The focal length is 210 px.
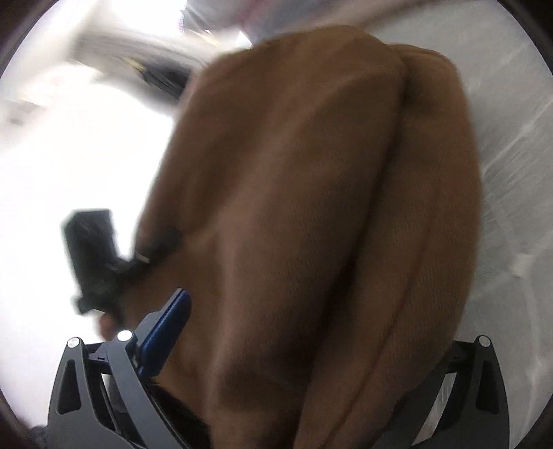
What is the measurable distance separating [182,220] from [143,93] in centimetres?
210.5

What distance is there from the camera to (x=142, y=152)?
1276 millimetres

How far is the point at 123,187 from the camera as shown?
1128 mm

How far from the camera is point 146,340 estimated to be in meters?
0.067

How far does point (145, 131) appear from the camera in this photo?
1.328 metres

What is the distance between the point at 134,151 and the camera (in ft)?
4.062

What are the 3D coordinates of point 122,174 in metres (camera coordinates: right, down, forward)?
(-1.074, -0.391, 1.135)

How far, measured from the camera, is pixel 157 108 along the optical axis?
1.441 meters

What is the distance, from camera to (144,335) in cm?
6.9

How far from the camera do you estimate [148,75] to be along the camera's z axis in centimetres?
127.2

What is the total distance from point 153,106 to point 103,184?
903 millimetres

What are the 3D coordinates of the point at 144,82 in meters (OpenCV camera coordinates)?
(-1.327, -1.481, 1.397)

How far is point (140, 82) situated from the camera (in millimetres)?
1370

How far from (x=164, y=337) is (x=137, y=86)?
2326 millimetres

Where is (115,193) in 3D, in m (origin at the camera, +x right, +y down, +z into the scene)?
(-1.065, -0.246, 1.076)

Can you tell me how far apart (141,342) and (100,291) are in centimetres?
16.5
